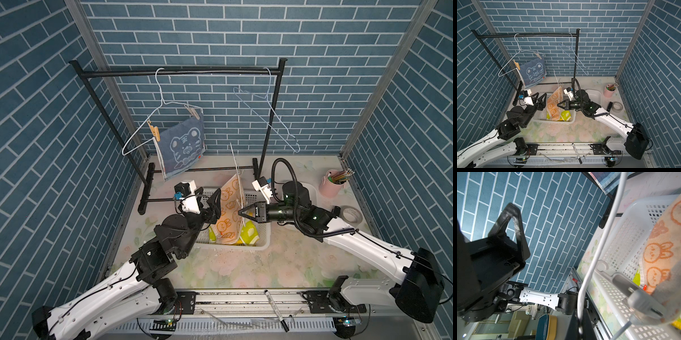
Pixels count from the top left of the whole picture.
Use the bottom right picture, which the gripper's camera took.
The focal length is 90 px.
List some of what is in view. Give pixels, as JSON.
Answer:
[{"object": "grey clothespin", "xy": [638, 298]}, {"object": "orange bunny towel", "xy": [675, 244]}]

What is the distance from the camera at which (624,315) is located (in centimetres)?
20.6

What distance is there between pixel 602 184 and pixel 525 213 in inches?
16.19

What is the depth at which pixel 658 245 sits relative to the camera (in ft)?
0.52

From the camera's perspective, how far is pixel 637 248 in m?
0.30

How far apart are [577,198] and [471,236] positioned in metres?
0.58

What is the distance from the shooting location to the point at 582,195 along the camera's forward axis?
570 mm

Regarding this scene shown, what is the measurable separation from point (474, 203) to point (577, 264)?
0.62 metres

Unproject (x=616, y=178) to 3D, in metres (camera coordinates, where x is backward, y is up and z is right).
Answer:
(-0.304, 0.239, 0.157)

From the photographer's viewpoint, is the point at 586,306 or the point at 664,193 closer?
the point at 664,193

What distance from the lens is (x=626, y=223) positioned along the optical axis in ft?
0.91

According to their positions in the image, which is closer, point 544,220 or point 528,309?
point 544,220

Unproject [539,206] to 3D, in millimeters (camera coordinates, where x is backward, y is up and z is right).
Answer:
(-545, 254, -158)

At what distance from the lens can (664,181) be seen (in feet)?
0.97

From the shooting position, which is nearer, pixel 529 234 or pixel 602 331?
pixel 602 331

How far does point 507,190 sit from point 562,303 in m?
0.55

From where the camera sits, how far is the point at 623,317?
198mm

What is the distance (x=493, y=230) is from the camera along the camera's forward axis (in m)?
0.14
